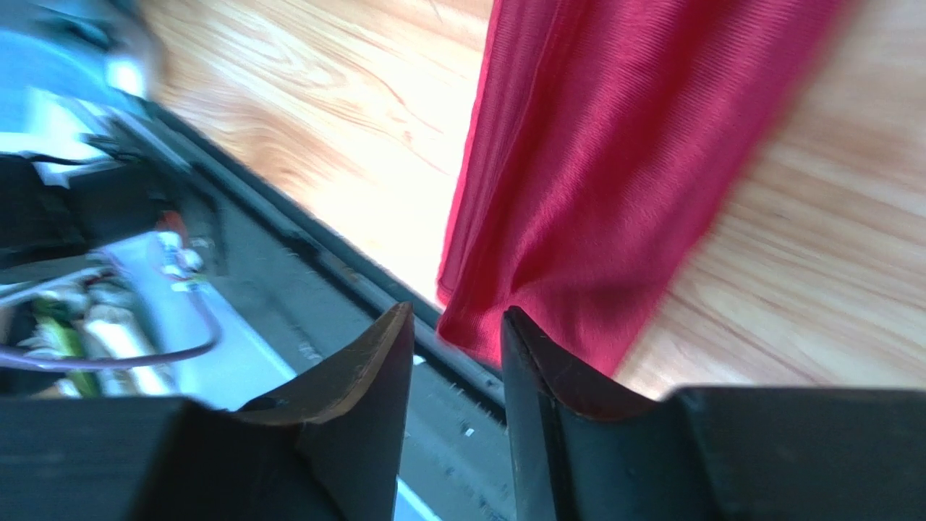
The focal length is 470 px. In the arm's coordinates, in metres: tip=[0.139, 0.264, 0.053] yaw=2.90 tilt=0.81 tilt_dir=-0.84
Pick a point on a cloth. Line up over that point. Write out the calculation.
Cloth: pixel (634, 87)
Going straight down, the gripper lands at: (512, 276)
Error right in the image ~ 0.034 m
Error up in the image ~ 0.068 m
Image right, in the arm's axes = (cos(yaw), sin(yaw)) = (cos(2.90), sin(2.90)) = (-0.971, 0.239)
Image up, in the arm's axes = (-sin(yaw), cos(yaw)) = (-0.239, -0.971)
Move = error right * image right + error up * image up = 0.034 * (-0.971, 0.239) + 0.068 * (-0.239, -0.971) = (-0.049, -0.058) m
New position = tip + move = (0.139, 0.264) + (-0.049, -0.058) = (0.090, 0.206) m
Length of the move = sqrt((-0.049)**2 + (-0.058)**2) = 0.076 m
Lined up to begin with (within 0.02 m)? 0.076 >= 0.02, so no
